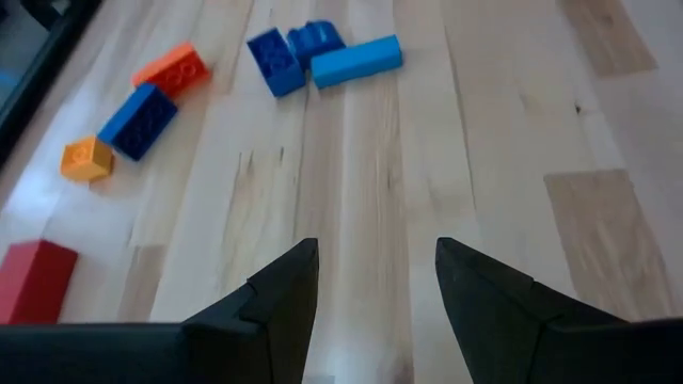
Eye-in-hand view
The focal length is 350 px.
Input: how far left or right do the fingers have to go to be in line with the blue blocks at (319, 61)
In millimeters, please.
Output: Left by 32 mm
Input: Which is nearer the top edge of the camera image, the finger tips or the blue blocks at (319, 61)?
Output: The blue blocks at (319, 61)
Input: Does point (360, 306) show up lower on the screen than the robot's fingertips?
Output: Yes
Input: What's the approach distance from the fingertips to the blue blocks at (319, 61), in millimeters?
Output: 217 mm
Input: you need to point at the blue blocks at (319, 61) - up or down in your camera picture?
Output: Up
